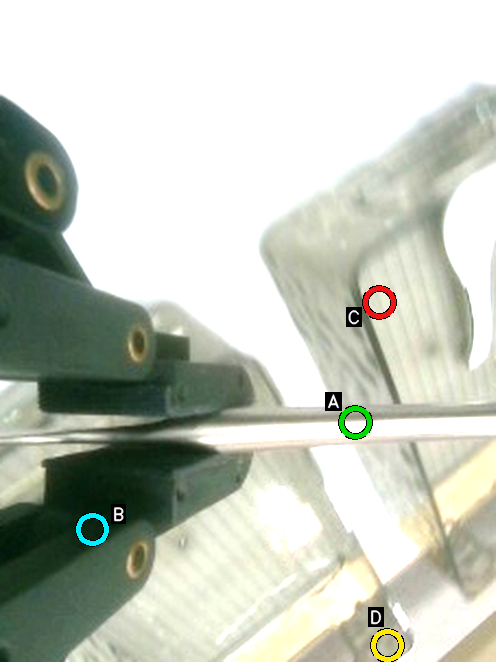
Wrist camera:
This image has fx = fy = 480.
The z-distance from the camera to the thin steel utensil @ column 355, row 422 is 9.0 centimetres.
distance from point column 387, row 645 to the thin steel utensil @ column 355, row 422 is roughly 28.1 centimetres
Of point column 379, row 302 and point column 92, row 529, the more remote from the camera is point column 379, row 302.
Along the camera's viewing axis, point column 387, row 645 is 28.8 centimetres out.
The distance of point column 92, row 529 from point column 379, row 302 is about 23.2 centimetres.
